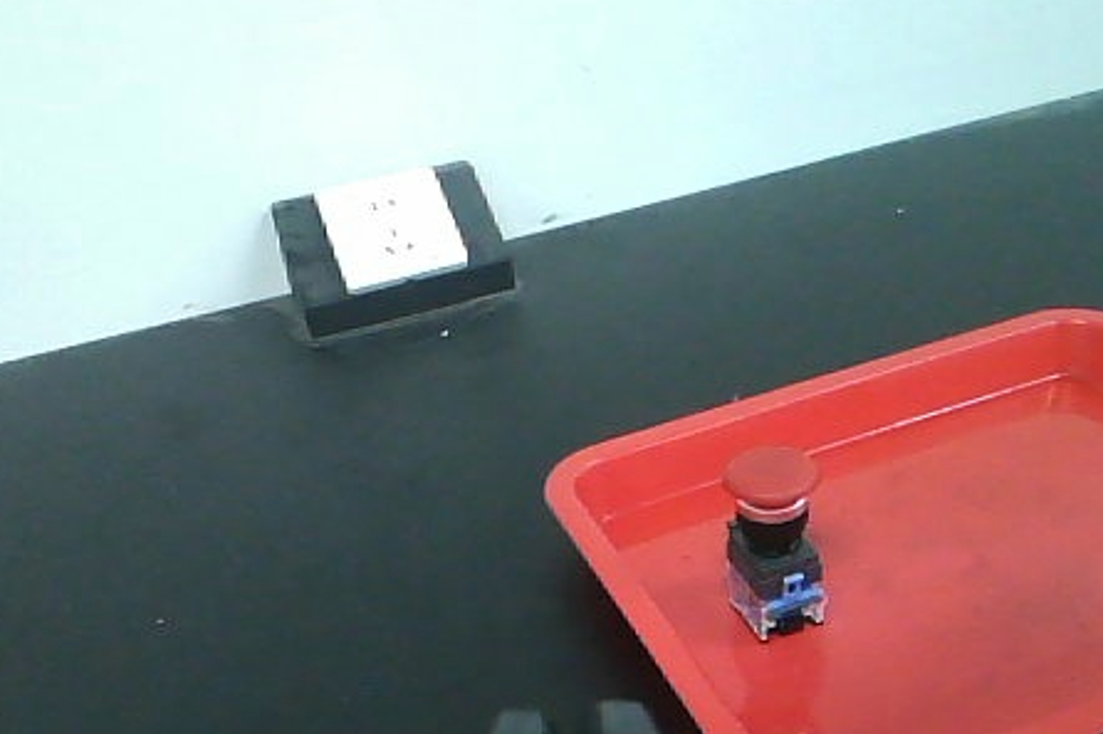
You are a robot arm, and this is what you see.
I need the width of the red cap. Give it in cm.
3.5
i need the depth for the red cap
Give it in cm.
48.1
